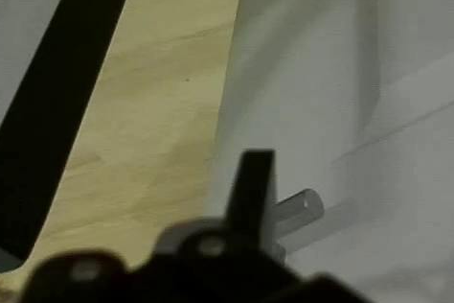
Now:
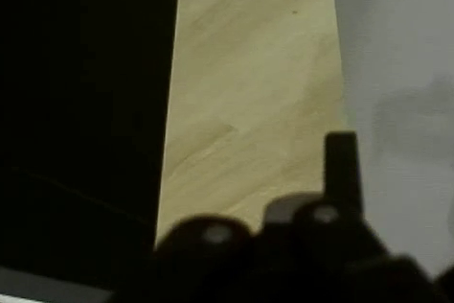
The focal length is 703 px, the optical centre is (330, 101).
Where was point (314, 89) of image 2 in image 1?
[183, 148]
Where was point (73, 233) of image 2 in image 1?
out of view
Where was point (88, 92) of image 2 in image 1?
[29, 109]
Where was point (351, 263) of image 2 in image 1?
on the gripper
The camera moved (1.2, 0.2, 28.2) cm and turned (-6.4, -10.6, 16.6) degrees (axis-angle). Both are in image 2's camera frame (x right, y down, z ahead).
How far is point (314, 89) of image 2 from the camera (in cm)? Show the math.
In image 1: (183, 148)
Lens distortion: small
Corrected for the turn = (183, 148) rotated by (6.4, 10.6, -16.6) degrees = (322, 91)
Shift in x = 322 - 314 = 8 px, too small to triangulate
Estimated depth ≈ 164.3 cm
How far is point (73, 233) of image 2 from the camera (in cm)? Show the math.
In image 1: out of view, so can't triangulate
Estimated depth ≈ 54.2 cm
